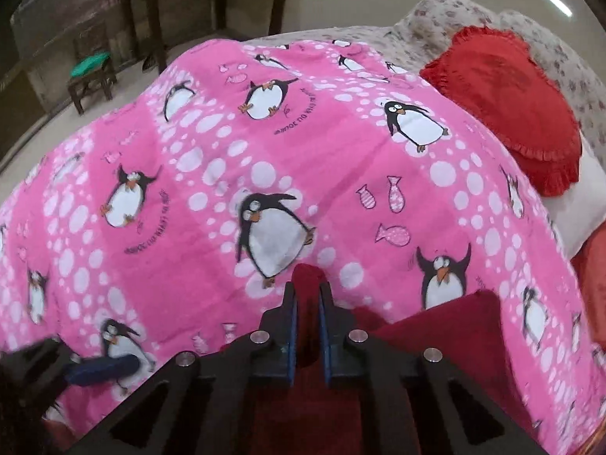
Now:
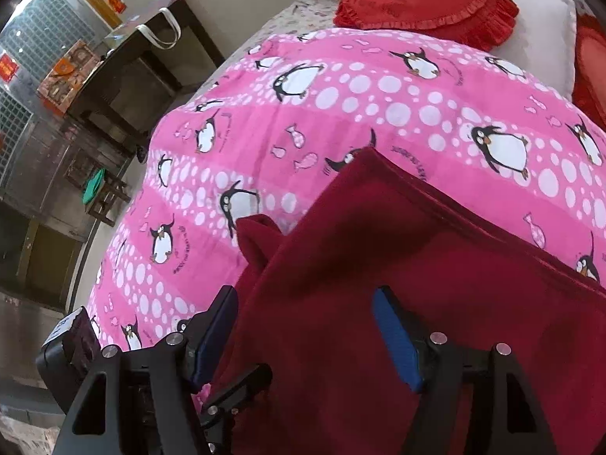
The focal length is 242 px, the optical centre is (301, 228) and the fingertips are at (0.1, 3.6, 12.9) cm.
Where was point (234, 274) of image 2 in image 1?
[217, 309]
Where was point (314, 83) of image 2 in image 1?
[435, 145]
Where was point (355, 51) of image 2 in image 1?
[476, 140]
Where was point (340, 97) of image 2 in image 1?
[455, 184]
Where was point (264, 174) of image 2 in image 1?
[334, 215]
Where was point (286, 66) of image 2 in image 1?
[400, 95]
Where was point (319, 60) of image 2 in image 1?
[443, 121]
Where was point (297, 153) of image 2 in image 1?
[389, 216]
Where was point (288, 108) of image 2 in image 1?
[398, 151]
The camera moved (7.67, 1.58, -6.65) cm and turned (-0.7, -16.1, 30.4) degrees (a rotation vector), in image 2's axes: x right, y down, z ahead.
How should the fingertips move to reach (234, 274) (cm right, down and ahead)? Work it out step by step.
In image 1: (217, 309)
Lens distortion: small
Corrected for the turn = (217, 309) rotated by (0.7, 16.1, -30.4) degrees = (334, 316)
Shift in x = 334 − 234 = 100 px
Pixels from centre = 334 − 301 = 33 px
Depth = (focal length × move right − pixels from centre × move ahead) ÷ shift = (242 × 7.67 − 33 × (-6.65)) ÷ 100 = (1856.14 − (-219.45)) ÷ 100 = 2075.59 ÷ 100 = 20.8 cm
Right of the camera ≈ -6.0 cm
Down from the camera ≈ 4.2 cm
Offset = (right, down, depth) − fingertips = (-6.0, 4.2, 20.8) − (0.1, 3.6, 12.9) = (-6.1, 0.6, 7.9) cm
If I closed now, would that point be between the fingertips? no
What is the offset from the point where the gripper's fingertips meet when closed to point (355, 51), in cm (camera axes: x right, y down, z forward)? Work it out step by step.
In image 1: (476, 140)
Lens distortion: too large to triangulate
Estimated depth ≈ 18.4 cm
Right of the camera ≈ 5.3 cm
Down from the camera ≈ -17.1 cm
Offset = (right, down, depth) − fingertips = (5.3, -17.1, 18.4) − (0.1, 3.6, 12.9) = (5.2, -20.7, 5.5) cm
If I closed now, would that point be between the fingertips? no
